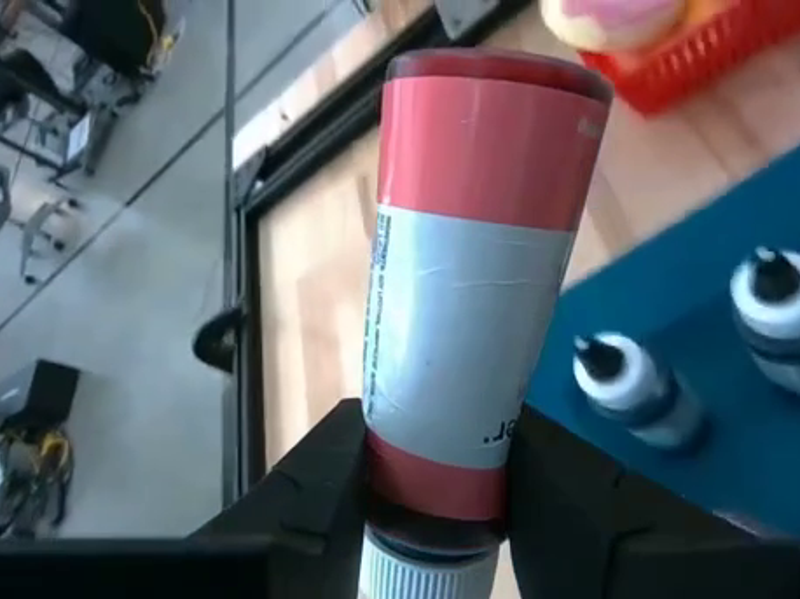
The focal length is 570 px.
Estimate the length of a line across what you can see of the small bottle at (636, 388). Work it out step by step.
True size: about 2.9 cm
Opposite edges: (614, 418), (657, 363)
Size in the image = sqrt((657 - 614)^2 + (418 - 363)^2) = 70 px
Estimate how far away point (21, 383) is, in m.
2.848
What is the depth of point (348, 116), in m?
0.558
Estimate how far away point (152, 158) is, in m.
3.311
